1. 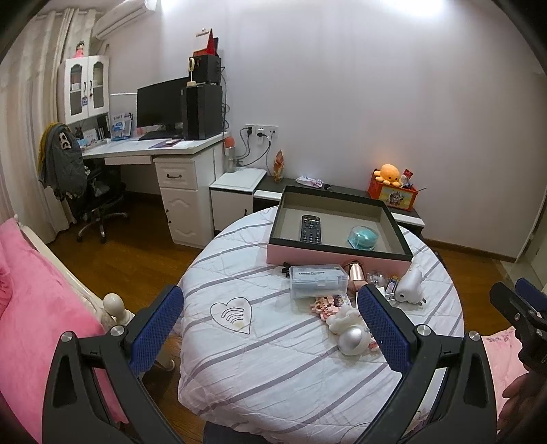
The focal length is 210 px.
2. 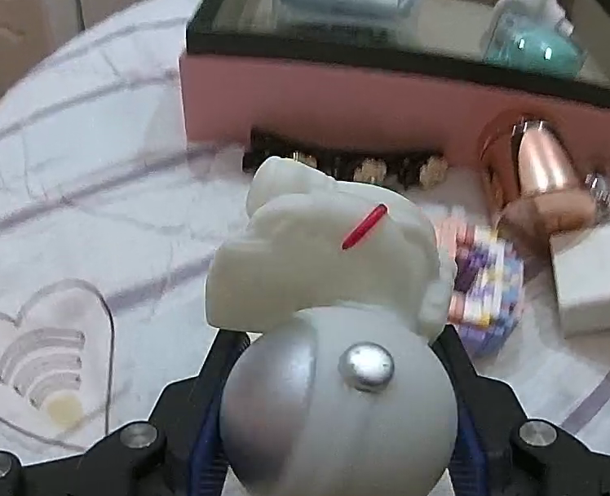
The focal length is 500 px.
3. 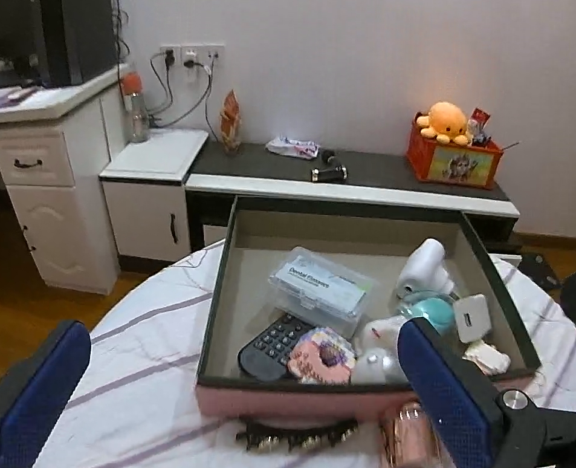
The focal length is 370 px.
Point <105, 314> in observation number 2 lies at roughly 17 centimeters from the camera.
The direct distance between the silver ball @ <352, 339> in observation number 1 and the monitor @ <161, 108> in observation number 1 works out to 179 centimeters.
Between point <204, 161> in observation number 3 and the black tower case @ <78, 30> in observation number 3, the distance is 64 centimeters.
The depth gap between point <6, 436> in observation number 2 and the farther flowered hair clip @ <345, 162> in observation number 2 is 8 centimeters.
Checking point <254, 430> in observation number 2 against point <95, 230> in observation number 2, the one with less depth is point <254, 430> in observation number 2.
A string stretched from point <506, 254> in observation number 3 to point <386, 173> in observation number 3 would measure 56 centimeters.
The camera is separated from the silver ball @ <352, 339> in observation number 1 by 23 centimeters.
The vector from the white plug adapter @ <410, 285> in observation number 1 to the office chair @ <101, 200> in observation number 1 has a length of 201 centimeters.
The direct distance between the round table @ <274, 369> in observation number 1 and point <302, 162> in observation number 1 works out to 147 centimeters.
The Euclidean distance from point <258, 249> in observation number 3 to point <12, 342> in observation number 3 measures 114 centimeters.
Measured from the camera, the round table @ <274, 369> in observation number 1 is 22 centimeters away.
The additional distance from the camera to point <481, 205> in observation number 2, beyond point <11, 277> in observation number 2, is 5 centimeters.
